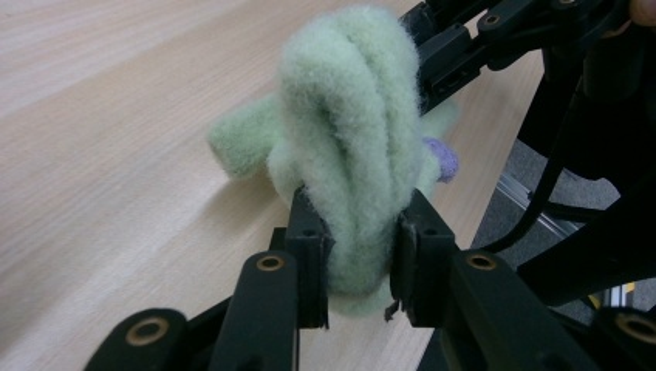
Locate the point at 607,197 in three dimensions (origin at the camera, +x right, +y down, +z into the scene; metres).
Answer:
(1.129, 0.046, 1.348)

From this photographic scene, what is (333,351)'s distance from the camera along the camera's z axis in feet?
0.432

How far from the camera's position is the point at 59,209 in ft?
0.399

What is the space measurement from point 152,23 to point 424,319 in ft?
0.621

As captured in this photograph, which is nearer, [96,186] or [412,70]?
[412,70]

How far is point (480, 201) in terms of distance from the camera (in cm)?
19.6

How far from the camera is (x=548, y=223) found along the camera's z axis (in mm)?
1145

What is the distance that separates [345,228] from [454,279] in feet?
0.094

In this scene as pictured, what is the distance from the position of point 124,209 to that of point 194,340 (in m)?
0.088

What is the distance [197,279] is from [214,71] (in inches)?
4.17

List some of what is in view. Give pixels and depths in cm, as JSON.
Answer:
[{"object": "plush toy", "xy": [351, 146], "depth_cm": 7.8}]

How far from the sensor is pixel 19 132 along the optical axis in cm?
12.9

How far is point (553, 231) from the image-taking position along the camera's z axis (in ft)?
3.740

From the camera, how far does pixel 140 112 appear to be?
0.150 metres

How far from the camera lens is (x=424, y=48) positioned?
12.9cm

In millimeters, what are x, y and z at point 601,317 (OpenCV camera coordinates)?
(47, 23, 58)

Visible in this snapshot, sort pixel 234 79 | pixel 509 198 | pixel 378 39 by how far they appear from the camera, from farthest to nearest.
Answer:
pixel 509 198 > pixel 234 79 > pixel 378 39

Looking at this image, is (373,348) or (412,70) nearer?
(412,70)
